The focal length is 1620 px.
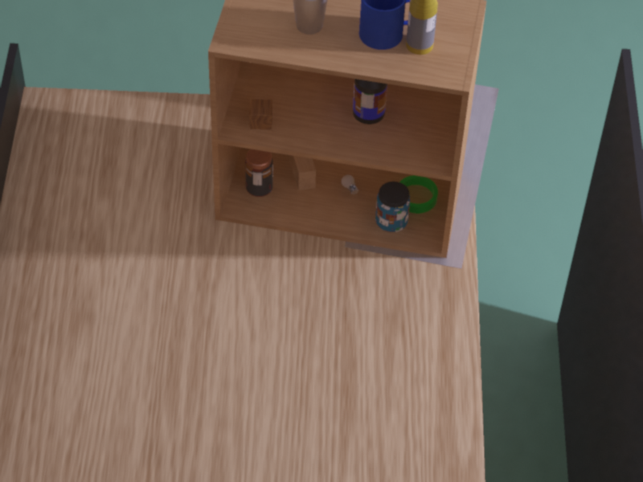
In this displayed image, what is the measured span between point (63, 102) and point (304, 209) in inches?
26.12

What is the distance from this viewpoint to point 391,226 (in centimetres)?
360.8

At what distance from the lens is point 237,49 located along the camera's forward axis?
10.660 feet

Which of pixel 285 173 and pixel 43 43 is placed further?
pixel 43 43

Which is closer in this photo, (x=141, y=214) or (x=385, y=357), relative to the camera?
(x=385, y=357)

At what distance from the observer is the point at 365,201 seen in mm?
3687

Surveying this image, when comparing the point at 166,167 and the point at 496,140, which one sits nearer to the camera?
the point at 166,167

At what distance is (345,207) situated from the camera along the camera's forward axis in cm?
367.4

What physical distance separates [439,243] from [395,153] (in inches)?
11.19

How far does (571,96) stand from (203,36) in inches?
47.37

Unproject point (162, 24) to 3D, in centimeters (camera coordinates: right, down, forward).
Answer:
(-52.1, -71.0, 532.9)

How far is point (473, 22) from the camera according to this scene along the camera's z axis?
331.4cm

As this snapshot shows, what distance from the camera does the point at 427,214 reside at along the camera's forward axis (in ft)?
12.03

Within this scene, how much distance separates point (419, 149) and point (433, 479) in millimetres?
698

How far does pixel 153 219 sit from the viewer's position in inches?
143.92

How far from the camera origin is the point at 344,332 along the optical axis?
136.82 inches

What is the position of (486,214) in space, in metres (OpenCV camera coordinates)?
(0.494, -0.081, 4.858)
